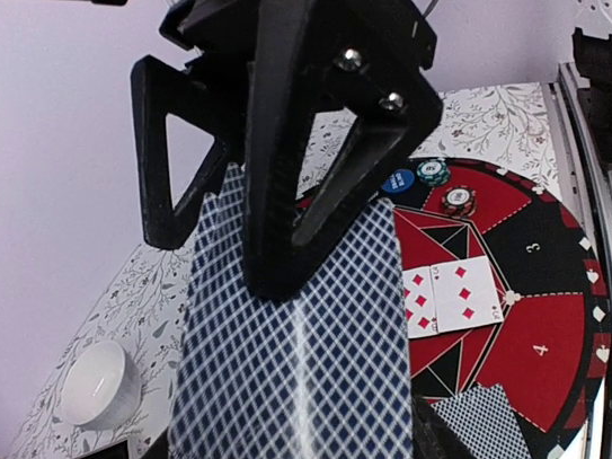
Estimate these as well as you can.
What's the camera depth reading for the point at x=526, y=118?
49.2 cm
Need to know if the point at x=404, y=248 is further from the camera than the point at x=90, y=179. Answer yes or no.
no
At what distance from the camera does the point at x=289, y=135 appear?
8.6 cm
